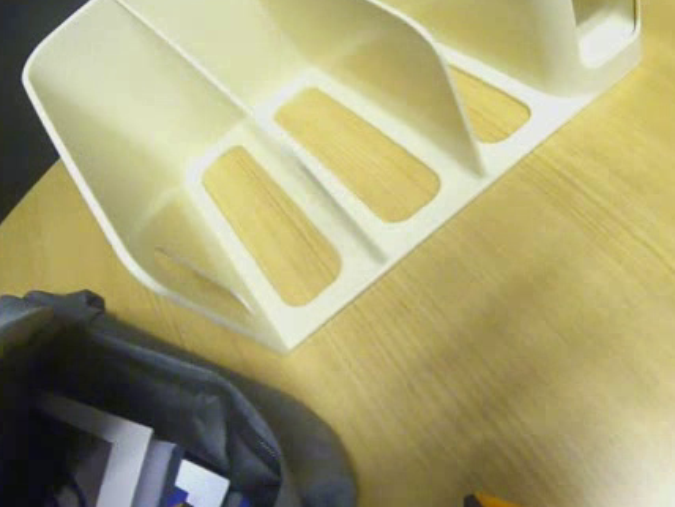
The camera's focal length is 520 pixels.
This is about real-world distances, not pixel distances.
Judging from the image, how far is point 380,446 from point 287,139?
26.0 centimeters.
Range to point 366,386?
27.0 centimeters.
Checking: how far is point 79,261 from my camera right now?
45.6 centimeters.
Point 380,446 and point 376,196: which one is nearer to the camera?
Point 380,446.
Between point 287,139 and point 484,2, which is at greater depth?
Point 287,139.
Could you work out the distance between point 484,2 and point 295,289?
24.1 centimeters.
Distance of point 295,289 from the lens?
32.0 centimeters.
